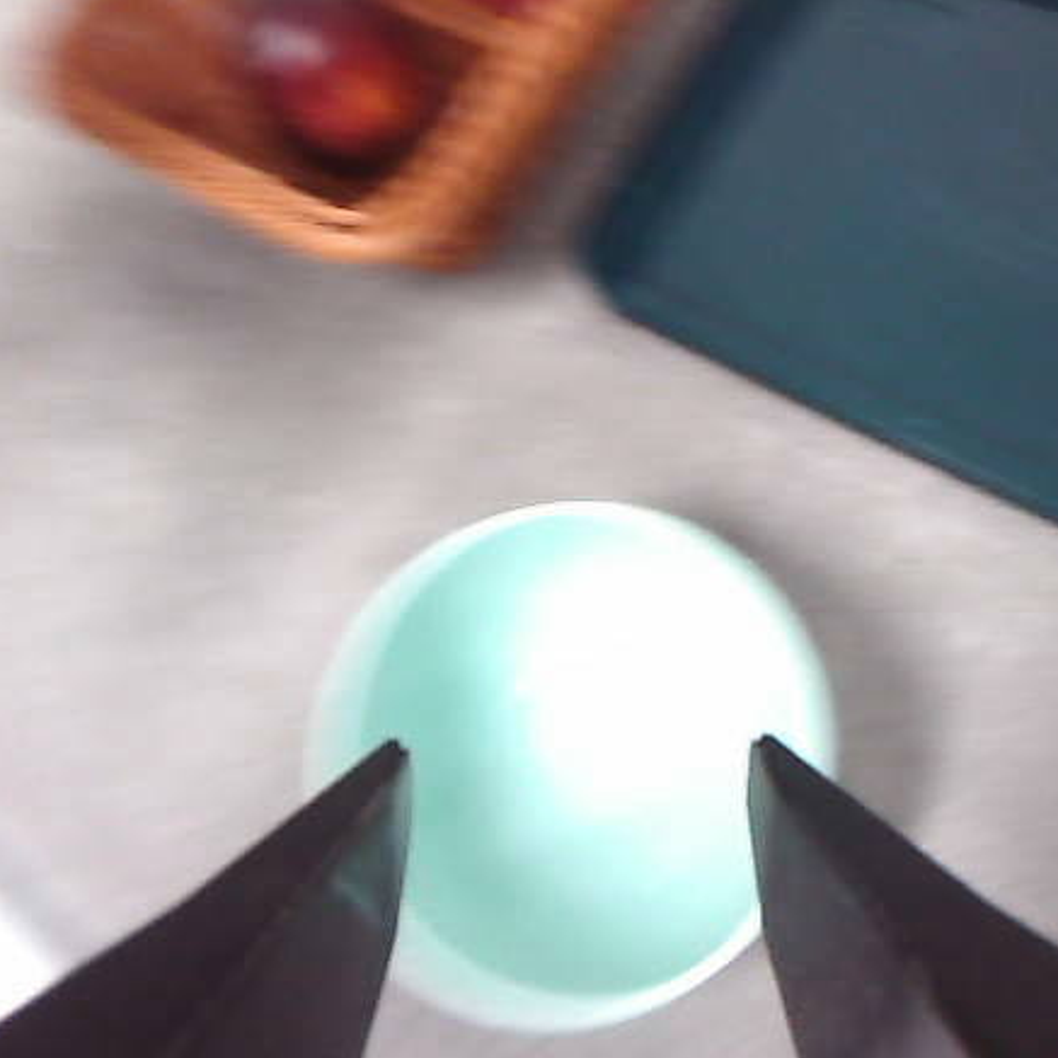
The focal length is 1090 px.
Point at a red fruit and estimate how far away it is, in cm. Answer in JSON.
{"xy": [337, 69], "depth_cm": 34.7}
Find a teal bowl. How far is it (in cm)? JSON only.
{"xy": [579, 667], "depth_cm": 31.8}
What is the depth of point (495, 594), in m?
0.297
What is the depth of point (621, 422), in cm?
34.1
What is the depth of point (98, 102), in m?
0.368
